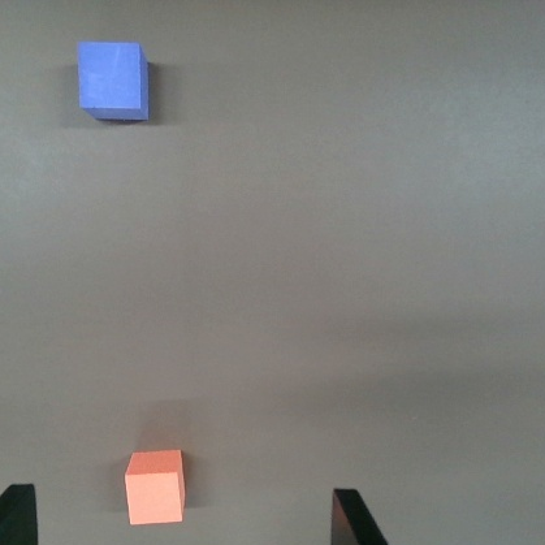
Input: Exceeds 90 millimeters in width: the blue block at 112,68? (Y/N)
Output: N
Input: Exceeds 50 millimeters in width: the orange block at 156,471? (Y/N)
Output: Y
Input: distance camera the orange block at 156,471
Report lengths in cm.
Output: 58.1 centimeters
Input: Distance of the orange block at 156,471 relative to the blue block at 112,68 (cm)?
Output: 43.1 centimeters
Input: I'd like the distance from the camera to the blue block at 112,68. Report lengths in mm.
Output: 481 millimeters
